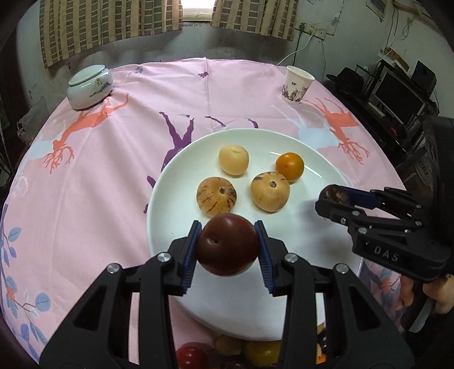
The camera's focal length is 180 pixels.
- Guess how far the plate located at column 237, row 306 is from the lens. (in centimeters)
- Its depth is about 13.3 cm.
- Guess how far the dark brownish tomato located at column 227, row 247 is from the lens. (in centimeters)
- Its depth is about 9.0 cm.
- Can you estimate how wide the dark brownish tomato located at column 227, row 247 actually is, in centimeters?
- I'd put it at 3.5 cm.
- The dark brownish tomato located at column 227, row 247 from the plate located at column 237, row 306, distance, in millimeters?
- Estimated: 94 mm.
